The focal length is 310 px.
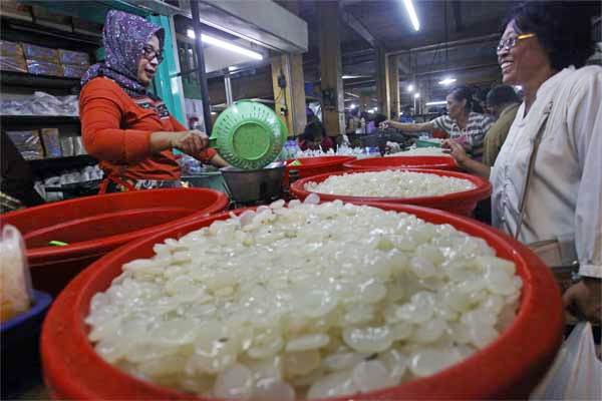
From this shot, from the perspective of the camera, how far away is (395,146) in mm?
3979

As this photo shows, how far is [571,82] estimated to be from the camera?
1.22m

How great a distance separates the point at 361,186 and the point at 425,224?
2.11ft

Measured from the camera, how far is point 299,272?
23.5 inches

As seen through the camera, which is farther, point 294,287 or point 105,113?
point 105,113

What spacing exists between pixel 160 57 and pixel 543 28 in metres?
2.08

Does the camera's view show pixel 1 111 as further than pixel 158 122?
Yes

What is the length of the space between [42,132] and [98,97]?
289cm

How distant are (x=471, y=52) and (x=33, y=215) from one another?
49.0 ft

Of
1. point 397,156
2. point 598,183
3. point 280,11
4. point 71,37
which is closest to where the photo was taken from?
point 598,183

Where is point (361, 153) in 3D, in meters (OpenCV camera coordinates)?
(0.67, -0.51, 3.44)

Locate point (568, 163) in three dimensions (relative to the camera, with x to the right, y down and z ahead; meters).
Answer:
(1.04, -0.14, 1.21)

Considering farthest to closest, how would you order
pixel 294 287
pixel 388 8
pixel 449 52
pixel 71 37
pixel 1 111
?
1. pixel 449 52
2. pixel 388 8
3. pixel 71 37
4. pixel 1 111
5. pixel 294 287

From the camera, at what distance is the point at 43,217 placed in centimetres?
103

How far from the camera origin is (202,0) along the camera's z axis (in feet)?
11.3

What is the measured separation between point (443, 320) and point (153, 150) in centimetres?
138

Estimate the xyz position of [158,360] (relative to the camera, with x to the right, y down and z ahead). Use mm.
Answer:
(-187, 210, 408)

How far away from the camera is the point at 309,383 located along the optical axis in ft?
1.35

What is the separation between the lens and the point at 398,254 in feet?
1.93

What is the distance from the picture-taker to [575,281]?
3.87 ft

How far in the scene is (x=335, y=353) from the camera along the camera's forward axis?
0.45 metres

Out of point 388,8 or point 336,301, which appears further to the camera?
point 388,8

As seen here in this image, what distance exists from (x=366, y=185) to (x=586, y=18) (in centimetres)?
126
